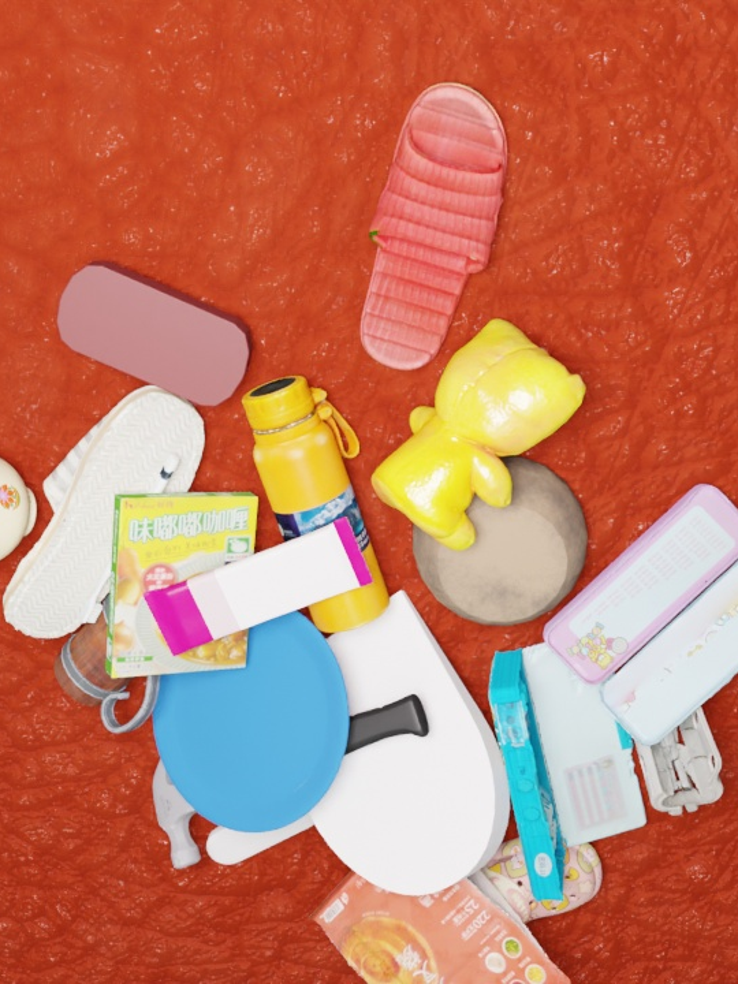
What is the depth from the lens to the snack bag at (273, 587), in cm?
112.2
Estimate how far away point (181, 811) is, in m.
1.20
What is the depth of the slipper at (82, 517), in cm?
116.5
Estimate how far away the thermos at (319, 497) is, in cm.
115.2
